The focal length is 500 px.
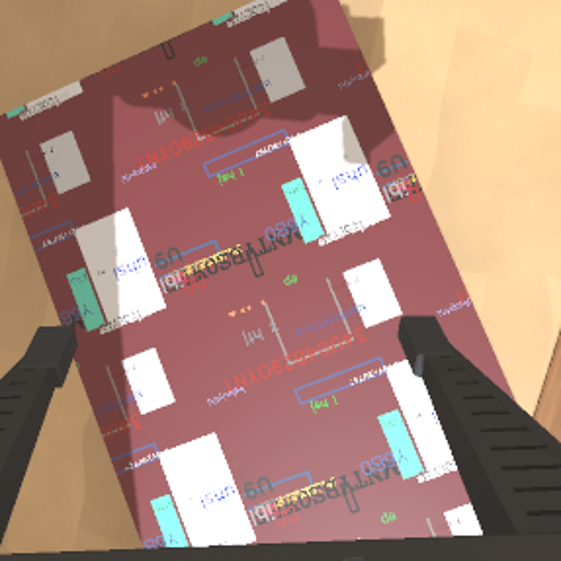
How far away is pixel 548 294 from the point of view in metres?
0.225

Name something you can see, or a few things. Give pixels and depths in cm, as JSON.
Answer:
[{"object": "book", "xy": [249, 282], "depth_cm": 20.0}]

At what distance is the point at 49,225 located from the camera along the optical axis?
20.0 centimetres

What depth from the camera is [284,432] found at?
0.207 m

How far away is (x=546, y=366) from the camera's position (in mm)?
229

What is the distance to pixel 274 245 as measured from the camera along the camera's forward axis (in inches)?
7.78
